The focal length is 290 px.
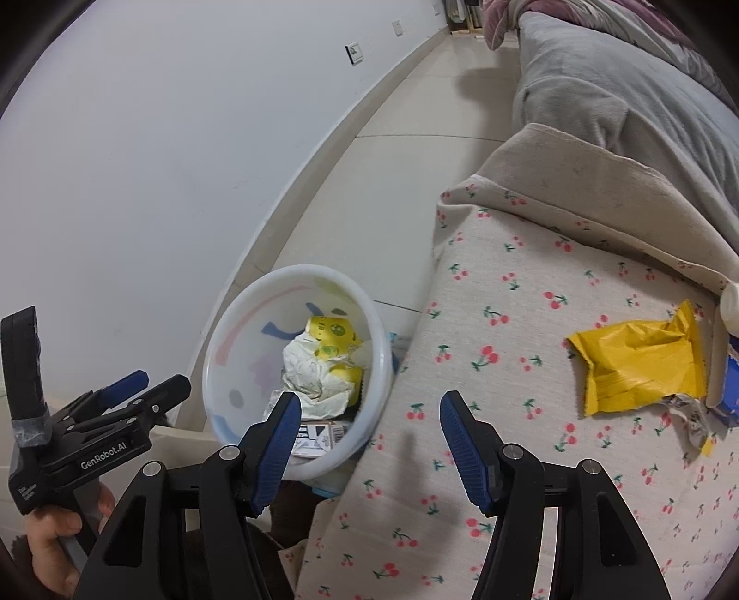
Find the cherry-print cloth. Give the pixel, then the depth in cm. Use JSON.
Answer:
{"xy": [508, 350], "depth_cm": 16.5}

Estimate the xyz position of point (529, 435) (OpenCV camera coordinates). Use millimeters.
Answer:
(94, 66, 143)

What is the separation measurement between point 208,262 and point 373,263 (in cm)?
37.1

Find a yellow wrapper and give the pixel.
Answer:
(642,364)

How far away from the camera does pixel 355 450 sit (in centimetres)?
18.0

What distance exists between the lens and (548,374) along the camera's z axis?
151mm

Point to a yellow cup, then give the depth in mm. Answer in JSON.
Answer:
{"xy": [330, 334], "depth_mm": 297}

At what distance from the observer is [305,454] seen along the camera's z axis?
0.247 m

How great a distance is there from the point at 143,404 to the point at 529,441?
0.235 meters

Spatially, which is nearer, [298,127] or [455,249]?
[455,249]

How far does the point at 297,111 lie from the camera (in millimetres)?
605

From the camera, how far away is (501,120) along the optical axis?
0.672m

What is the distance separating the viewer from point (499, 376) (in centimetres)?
16.1

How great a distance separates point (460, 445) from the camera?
0.090 metres

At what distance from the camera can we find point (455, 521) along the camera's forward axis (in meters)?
0.137

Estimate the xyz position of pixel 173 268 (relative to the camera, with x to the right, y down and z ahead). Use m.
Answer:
(-0.404, -0.114, 0.474)

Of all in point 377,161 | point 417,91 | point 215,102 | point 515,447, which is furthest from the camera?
point 417,91

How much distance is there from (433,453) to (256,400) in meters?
0.219

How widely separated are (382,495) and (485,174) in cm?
24.4

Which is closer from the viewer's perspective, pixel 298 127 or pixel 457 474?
pixel 457 474
